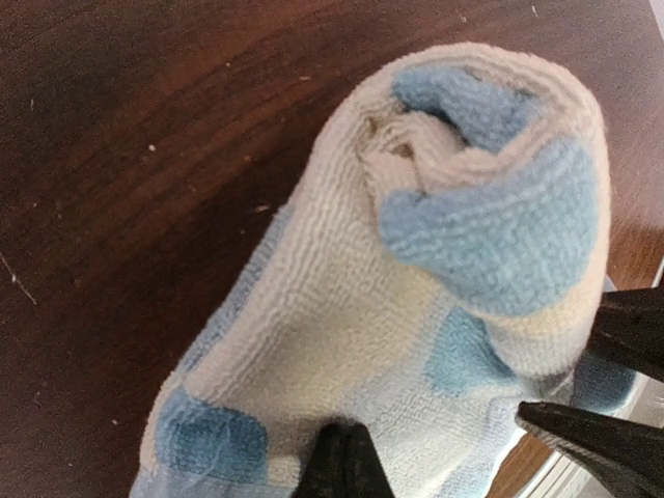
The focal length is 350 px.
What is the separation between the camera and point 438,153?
0.195ft

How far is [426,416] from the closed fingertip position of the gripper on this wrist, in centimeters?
2.6

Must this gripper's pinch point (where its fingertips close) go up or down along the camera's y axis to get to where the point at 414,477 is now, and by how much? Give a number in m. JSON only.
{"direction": "down", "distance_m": 0.020}

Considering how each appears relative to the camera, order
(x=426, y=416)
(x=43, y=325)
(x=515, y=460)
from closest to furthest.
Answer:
1. (x=43, y=325)
2. (x=426, y=416)
3. (x=515, y=460)

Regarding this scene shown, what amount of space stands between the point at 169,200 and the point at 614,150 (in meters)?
0.243

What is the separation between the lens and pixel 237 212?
8.0 cm

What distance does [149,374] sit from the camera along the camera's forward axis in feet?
0.243

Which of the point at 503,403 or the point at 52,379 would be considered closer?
the point at 52,379

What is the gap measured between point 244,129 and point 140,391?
0.070 meters

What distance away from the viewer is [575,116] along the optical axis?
0.044 m

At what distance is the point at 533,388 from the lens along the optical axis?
79 mm

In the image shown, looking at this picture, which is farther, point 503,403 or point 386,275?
point 503,403

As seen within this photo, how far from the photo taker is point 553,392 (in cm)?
7.6

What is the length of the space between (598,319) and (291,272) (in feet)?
0.275

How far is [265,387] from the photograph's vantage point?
0.226 ft

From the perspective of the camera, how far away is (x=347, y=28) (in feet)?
0.279

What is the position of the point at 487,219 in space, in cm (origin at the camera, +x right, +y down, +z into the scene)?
(2.2, -0.6, 4.8)

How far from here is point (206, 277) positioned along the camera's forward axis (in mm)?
78

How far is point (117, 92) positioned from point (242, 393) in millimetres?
73

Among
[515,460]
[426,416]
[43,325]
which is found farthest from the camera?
[515,460]

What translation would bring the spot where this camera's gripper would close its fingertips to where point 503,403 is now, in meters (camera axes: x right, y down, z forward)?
(0.060, 0.000, 0.020)

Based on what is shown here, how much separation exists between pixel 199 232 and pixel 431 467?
102 mm

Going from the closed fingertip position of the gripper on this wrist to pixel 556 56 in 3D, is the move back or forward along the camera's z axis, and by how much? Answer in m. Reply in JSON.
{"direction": "forward", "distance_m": 0.039}

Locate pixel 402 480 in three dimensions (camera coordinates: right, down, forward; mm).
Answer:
(20, 72, 97)

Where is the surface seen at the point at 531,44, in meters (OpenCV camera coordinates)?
(0.087, -0.098, 0.122)

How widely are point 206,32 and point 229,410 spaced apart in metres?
0.088
